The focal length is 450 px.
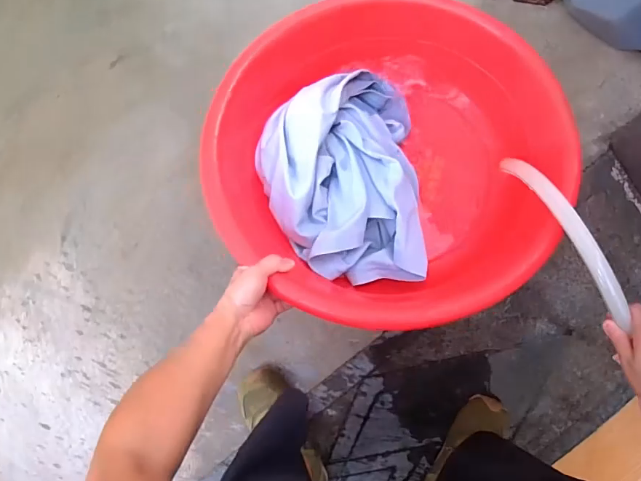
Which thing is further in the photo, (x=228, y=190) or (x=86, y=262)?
(x=86, y=262)

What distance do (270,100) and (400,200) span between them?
0.25 meters

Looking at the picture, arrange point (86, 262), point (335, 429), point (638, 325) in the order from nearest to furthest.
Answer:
point (638, 325) < point (335, 429) < point (86, 262)

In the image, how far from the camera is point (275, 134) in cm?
63.0

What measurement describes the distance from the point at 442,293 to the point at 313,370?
10.89 inches

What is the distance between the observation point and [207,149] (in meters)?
0.58

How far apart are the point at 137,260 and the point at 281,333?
33.4 cm

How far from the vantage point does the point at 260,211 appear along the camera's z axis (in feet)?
2.03

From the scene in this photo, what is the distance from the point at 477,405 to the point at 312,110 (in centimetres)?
52.3

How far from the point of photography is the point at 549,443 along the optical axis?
0.65 meters

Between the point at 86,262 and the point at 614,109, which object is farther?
the point at 86,262

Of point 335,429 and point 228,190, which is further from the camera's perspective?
point 335,429

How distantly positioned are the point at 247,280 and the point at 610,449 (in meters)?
0.72

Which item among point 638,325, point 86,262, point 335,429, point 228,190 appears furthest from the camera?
point 86,262

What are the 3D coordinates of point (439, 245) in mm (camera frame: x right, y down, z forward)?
(175, 4, 647)

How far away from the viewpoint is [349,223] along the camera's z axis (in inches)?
23.25

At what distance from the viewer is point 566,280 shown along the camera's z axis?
25.61 inches

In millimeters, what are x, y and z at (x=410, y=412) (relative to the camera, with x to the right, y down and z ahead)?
(148, 285, 690)

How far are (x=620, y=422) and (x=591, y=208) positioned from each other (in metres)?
0.41

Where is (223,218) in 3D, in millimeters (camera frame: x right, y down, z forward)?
(-122, -30, 557)

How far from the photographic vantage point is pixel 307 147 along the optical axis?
601 mm

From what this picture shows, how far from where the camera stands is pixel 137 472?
0.28 m

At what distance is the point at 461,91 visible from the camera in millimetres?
670
